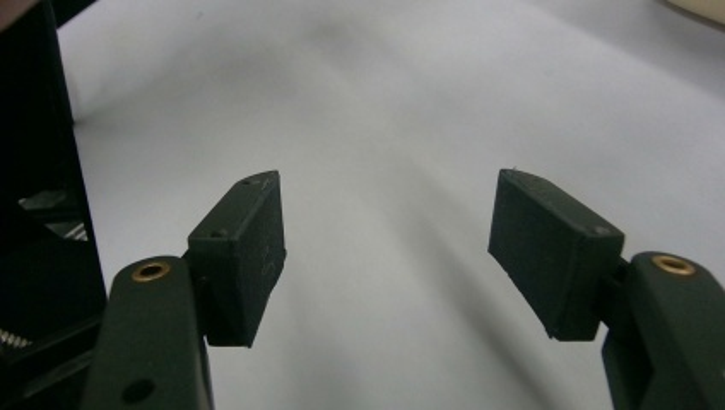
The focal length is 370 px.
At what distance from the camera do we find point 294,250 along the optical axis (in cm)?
17.4

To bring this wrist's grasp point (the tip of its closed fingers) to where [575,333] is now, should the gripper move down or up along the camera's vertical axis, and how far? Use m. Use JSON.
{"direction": "down", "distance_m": 0.021}

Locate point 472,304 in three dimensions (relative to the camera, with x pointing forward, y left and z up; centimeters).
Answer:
(14.0, -4.2, -3.8)

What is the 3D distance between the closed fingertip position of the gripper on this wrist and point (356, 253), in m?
0.06

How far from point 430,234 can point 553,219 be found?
79 mm

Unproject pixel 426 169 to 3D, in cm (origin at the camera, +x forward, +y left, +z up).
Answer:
(17.4, -3.0, 1.6)

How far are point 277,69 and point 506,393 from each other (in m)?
0.22

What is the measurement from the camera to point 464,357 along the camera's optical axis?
132 mm

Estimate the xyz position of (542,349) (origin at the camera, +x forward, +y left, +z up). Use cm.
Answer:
(12.6, -6.2, -5.0)

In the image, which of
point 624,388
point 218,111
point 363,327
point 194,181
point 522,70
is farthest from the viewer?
point 218,111

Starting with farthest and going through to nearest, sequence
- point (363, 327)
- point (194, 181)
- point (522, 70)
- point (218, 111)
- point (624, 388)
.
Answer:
point (218, 111)
point (194, 181)
point (522, 70)
point (363, 327)
point (624, 388)

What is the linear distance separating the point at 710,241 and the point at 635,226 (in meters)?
0.02

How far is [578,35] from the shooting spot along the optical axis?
0.18 m

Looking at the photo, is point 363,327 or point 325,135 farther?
point 325,135

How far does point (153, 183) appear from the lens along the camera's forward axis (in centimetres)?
22.8

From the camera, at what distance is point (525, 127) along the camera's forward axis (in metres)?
0.17

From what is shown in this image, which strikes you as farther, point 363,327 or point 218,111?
point 218,111

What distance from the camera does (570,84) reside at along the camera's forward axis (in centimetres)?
17.2

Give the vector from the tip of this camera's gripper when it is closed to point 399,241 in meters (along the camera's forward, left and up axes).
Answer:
(0.048, -0.007, -0.009)

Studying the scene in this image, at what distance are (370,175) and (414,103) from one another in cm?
4.7

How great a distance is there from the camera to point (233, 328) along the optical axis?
0.08 m

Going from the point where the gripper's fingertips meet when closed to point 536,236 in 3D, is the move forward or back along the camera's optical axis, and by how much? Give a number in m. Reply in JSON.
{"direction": "back", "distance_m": 0.026}

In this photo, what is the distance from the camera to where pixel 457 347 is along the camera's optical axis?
13.5 cm

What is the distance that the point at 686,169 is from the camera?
5.48 inches

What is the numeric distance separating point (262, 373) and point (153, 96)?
0.22 meters

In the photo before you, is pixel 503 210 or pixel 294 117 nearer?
pixel 503 210

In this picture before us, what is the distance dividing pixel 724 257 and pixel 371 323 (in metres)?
0.12
